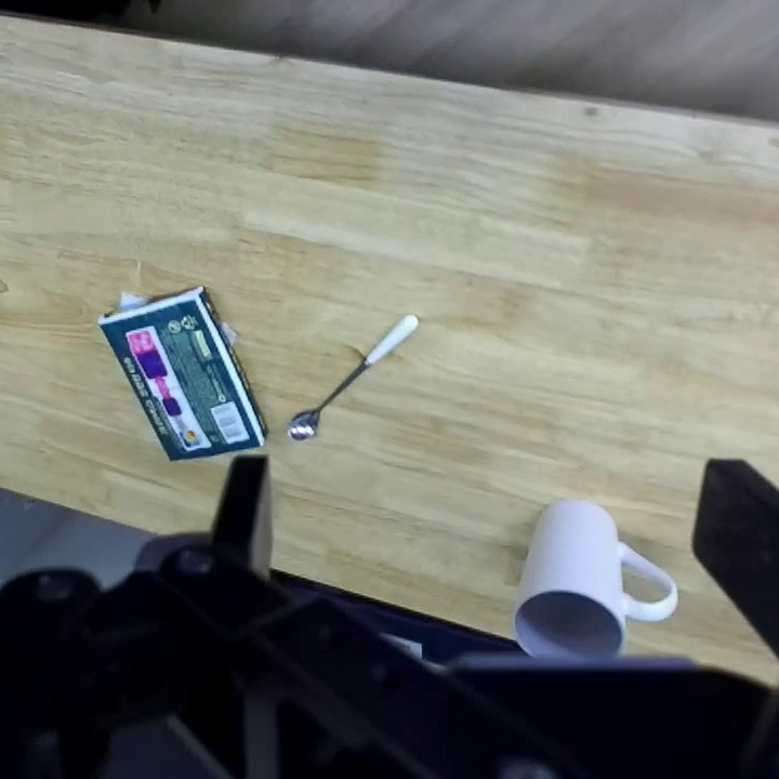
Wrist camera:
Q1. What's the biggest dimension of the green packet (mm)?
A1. close to 161 millimeters

